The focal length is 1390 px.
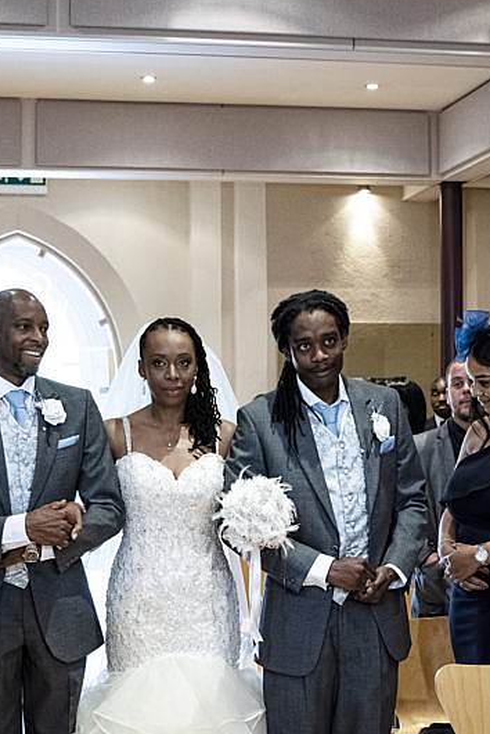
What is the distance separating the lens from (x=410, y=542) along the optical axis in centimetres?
410

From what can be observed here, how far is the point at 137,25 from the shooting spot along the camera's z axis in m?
5.98

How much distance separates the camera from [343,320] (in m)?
4.13

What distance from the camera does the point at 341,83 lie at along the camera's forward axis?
358 inches

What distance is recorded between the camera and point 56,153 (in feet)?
30.3

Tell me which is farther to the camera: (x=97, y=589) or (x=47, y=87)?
(x=97, y=589)

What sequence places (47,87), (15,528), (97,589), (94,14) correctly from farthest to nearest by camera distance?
(97,589) > (47,87) > (94,14) > (15,528)

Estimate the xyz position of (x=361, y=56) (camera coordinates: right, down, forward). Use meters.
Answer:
(0.53, -1.41, 6.34)

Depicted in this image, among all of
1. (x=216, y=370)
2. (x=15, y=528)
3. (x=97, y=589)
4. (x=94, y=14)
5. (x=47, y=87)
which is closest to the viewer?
(x=15, y=528)

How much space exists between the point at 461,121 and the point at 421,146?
1.47 feet

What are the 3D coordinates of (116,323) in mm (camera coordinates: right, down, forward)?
(-1102, -375, 11917)

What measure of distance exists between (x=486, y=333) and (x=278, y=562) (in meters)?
0.95

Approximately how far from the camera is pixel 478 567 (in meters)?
4.25

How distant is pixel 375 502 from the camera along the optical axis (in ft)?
13.6

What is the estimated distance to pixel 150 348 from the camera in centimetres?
423

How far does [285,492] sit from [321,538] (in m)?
0.17

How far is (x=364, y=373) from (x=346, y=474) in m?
7.25

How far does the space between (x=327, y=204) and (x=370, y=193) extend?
37cm

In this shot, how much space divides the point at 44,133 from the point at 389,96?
2.34m

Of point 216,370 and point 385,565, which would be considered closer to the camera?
point 385,565

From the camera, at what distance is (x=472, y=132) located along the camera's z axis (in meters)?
9.40

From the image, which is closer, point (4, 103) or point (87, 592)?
point (87, 592)

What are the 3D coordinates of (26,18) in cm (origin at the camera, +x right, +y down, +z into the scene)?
(-93, -149, 592)
